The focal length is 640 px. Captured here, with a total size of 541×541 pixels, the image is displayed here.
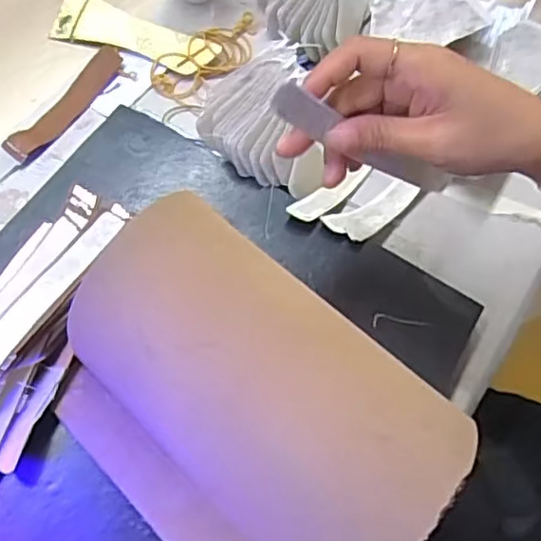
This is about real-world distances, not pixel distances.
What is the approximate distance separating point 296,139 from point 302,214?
0.121 m

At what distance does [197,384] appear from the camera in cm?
30.0

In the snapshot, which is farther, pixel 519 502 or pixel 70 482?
pixel 519 502

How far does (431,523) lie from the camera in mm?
281

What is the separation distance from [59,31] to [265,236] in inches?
10.79

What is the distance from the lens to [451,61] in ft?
1.033

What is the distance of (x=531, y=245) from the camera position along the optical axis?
50.5 centimetres

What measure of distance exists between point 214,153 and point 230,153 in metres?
0.018

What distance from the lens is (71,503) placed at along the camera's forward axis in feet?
1.236

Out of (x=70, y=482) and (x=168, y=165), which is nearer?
(x=70, y=482)

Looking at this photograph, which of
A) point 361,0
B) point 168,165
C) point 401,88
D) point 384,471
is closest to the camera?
point 384,471

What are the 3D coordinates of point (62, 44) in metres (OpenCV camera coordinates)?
(-0.186, -0.202, 0.528)

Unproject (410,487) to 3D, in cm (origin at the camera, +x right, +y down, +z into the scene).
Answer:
(5.5, 8.6, 28.3)

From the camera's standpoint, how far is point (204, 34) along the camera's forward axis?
1.774 ft

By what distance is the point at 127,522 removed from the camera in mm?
377

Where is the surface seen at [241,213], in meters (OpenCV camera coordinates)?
(-0.022, -0.043, 0.458)

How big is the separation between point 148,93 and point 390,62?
0.258 m

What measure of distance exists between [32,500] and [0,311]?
10.9 centimetres

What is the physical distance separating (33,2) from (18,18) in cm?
2.3

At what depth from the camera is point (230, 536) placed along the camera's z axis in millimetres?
372

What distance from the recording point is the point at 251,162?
1.501 feet

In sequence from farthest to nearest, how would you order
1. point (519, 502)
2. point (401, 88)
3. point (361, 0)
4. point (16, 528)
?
point (361, 0) → point (519, 502) → point (16, 528) → point (401, 88)

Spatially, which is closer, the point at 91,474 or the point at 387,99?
the point at 387,99
